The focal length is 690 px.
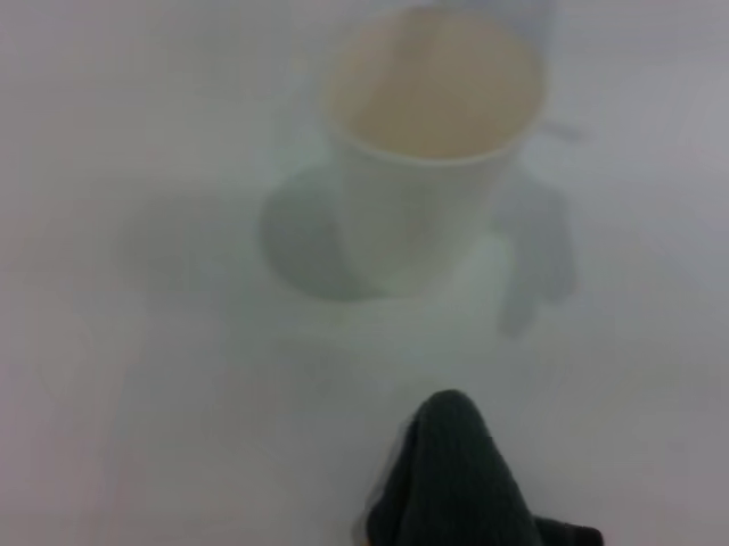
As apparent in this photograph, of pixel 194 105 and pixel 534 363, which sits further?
pixel 194 105

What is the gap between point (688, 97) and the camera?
0.327m

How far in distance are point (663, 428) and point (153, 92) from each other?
9.96 inches

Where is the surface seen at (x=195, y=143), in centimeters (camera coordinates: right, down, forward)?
(-7.0, -5.8, 30.3)

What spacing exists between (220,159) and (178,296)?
7.1 centimetres

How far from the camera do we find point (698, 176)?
11.70 inches

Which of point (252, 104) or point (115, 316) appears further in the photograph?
point (252, 104)

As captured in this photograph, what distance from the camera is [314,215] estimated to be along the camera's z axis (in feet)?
0.920

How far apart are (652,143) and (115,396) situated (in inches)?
9.61

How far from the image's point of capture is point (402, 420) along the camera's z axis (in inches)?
9.03

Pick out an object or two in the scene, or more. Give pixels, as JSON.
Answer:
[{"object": "rounded lobe", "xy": [456, 482]}]

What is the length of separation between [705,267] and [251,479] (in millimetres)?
187

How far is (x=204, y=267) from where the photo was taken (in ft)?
0.867

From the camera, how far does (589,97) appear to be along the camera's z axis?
32.6cm

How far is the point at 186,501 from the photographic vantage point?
8.38 inches

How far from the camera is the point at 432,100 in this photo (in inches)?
9.44

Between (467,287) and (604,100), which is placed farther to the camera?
(604,100)

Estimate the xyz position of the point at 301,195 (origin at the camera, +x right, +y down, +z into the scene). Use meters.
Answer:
(-0.023, -0.034, 0.287)
